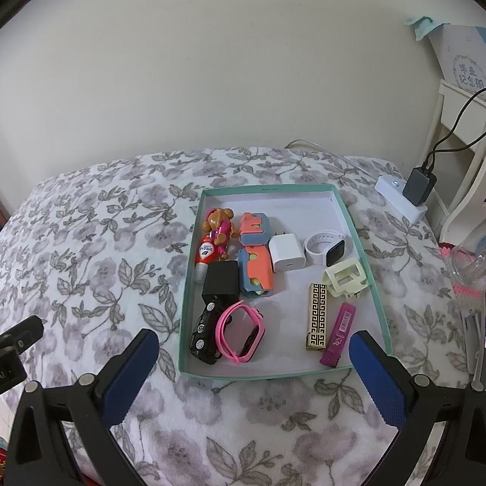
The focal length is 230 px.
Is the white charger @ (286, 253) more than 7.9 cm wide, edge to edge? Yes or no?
no
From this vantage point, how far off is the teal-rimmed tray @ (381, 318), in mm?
I'd say 234 mm.
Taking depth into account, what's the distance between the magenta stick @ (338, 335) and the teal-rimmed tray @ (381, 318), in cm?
About 5.7 cm.
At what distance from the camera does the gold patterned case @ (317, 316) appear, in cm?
I'd estimate 24.9 cm.
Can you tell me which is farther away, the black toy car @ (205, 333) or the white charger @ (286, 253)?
The more distant is the white charger.
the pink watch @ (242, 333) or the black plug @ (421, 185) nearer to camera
Pretty sure it's the pink watch.
